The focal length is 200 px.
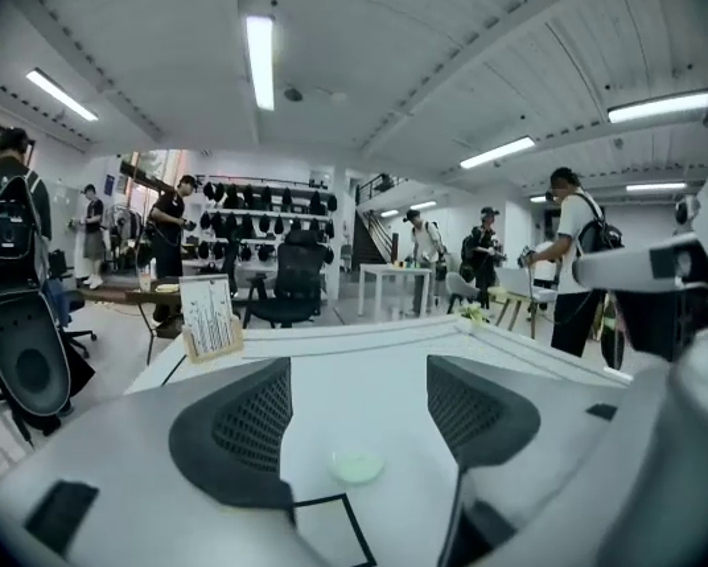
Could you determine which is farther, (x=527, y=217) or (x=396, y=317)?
(x=527, y=217)

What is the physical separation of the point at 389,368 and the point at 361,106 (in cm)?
301.8

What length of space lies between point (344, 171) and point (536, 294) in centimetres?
355.7

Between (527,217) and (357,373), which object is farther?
(527,217)

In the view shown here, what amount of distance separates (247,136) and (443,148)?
138.56 inches

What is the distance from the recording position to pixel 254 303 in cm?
174.5

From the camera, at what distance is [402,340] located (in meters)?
0.45

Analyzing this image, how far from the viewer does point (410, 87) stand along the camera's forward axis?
160.8 cm

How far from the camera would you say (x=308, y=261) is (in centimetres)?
193.8

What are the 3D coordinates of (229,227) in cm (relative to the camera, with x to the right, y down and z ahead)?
(-175.6, -74.2, 249.1)

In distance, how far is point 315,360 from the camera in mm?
354

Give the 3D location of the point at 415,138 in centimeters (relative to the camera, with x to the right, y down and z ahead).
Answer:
(100.7, -239.6, 270.8)

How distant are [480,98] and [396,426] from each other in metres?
3.02

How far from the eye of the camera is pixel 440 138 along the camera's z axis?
2576 millimetres

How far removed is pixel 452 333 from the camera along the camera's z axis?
0.48 metres

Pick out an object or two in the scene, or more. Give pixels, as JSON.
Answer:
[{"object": "tape measure", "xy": [357, 463]}]

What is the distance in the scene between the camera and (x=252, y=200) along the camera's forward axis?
259.4 centimetres

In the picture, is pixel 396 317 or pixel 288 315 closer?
pixel 288 315
